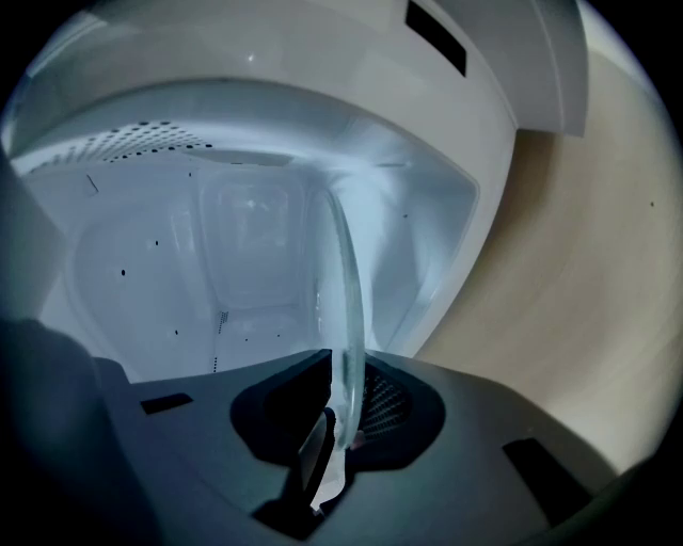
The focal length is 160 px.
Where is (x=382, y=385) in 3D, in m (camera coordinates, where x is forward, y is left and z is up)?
(0.072, -0.022, -0.060)

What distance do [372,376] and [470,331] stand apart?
7.5 centimetres

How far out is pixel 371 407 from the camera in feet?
0.260

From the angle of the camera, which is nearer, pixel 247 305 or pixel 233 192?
pixel 233 192

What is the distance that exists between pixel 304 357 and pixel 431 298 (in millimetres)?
78

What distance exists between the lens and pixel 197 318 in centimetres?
21.2

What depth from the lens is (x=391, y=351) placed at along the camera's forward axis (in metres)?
0.103

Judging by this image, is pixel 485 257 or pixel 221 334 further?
pixel 221 334

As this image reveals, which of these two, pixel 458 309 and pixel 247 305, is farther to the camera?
pixel 247 305

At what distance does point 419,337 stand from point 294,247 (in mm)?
258

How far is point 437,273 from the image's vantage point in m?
0.071

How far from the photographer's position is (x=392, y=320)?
0.105 metres

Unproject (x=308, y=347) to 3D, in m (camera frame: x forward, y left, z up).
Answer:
(0.280, 0.058, -0.142)

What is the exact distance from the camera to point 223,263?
0.844 feet

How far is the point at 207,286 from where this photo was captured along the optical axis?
0.810ft

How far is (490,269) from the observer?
0.079 metres
